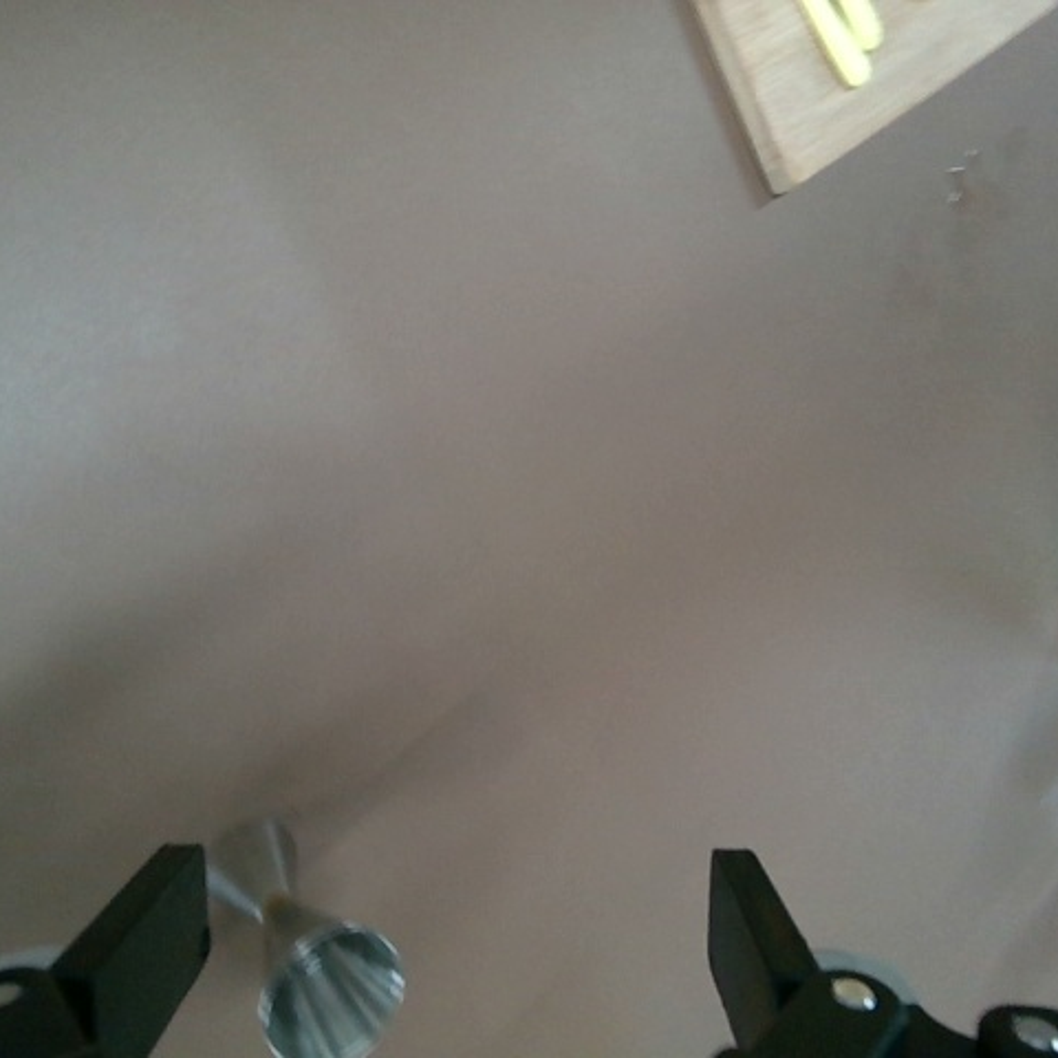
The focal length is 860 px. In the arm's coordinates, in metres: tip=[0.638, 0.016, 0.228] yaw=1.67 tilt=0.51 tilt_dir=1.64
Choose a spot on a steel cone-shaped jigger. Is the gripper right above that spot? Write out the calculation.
Steel cone-shaped jigger: pixel (329, 997)
Spot straight below the gripper: (227, 637)
Gap right in the image ≈ 0.007 m
Gap up in the image ≈ -0.107 m
Image right, in the arm's axes = (cos(yaw), sin(yaw)) = (cos(1.67), sin(1.67)) = (-0.099, 0.995)
Image up, in the arm's axes = (-sin(yaw), cos(yaw)) = (-0.995, -0.099)
Move = gap right × image right + gap up × image up = 0.007 × (-0.099, 0.995) + (-0.107) × (-0.995, -0.099) = (0.106, 0.018) m
Target = tip + move = (0.638, 0.016) + (0.106, 0.018) = (0.744, 0.034) m
Length of the move = √(0.106² + 0.018²) = 0.108 m
Lined up (within 0.02 m)? 0.108 ≥ 0.02, so no
